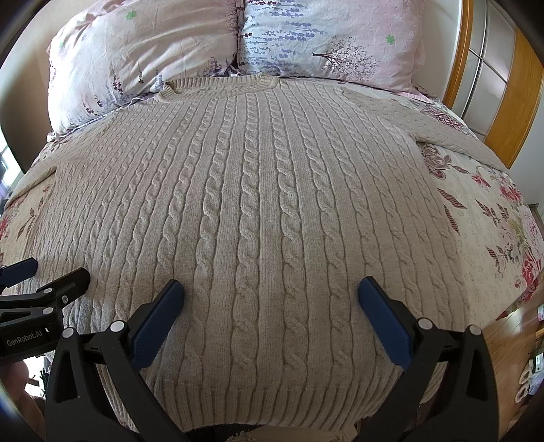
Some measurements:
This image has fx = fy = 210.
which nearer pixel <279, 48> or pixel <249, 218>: Pixel <249, 218>.
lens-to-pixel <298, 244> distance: 5.1 inches.
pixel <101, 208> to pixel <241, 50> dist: 15.6 inches.
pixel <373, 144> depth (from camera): 7.9 inches.
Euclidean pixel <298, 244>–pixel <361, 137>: 6.2 inches.
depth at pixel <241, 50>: 12.7 inches.
